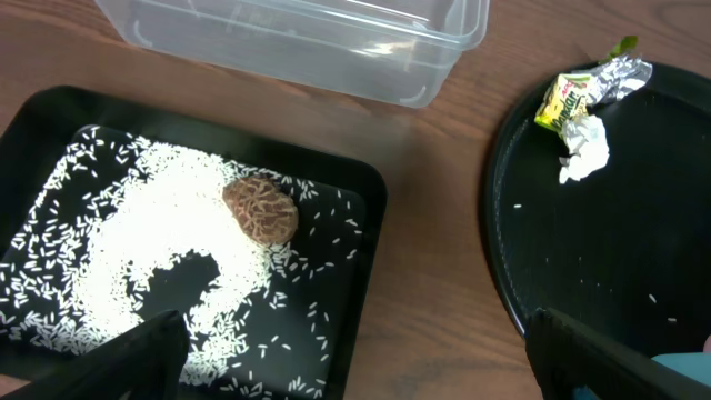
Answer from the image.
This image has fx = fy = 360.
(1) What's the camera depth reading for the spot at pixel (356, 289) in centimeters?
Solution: 27.7 centimetres
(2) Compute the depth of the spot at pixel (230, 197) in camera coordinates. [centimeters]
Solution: 27.1 centimetres
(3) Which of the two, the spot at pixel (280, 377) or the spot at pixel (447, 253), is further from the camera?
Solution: The spot at pixel (447, 253)
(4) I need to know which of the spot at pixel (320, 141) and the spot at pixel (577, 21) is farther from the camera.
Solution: The spot at pixel (577, 21)
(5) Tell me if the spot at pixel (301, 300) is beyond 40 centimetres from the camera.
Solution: Nope
